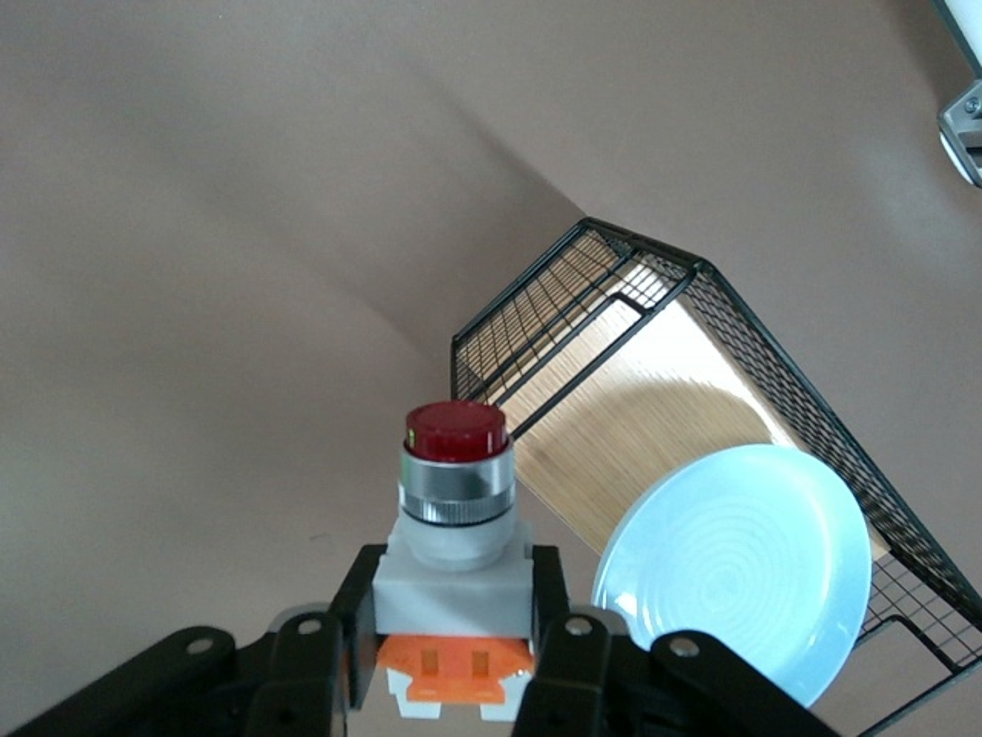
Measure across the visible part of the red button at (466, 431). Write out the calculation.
True size: about 2.2 cm
Edges: (407, 431), (505, 431)
Size in the image = 505 - 407 = 98 px
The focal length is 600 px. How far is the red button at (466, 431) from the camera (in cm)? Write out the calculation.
Depth = focal length * true size / size in the image = 600 * 2.2 / 98 = 13.5 cm
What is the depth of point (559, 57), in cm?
45.1
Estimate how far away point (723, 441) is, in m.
0.384
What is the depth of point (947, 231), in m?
0.509
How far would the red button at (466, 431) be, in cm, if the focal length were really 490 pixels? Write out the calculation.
Depth = focal length * true size / size in the image = 490 * 2.2 / 98 = 11.0 cm
